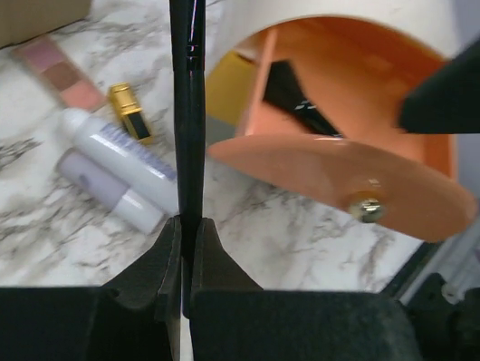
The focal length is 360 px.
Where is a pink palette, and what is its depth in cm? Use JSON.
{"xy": [41, 54], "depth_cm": 39.9}
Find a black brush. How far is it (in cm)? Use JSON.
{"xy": [284, 93], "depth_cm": 26.6}
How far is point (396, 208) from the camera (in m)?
0.250
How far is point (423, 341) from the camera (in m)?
0.438
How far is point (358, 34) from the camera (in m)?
0.320
